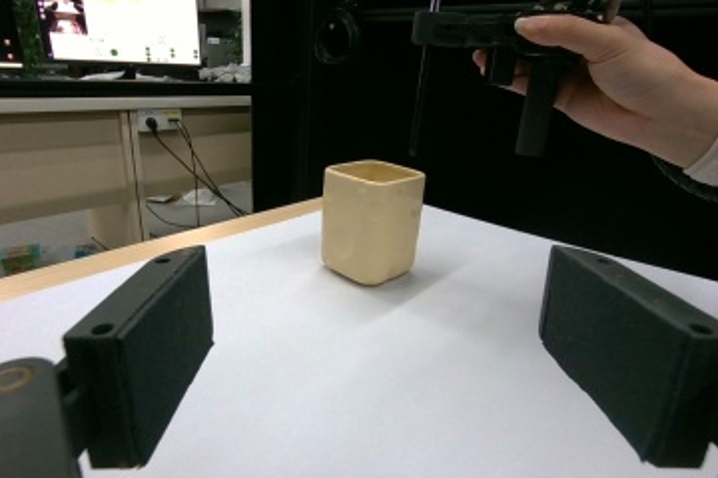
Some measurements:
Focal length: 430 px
What's the grasp width for the cup at pixel (371, 222)?
about 0.10 m
Range to the cup at pixel (371, 222)?
about 0.41 m
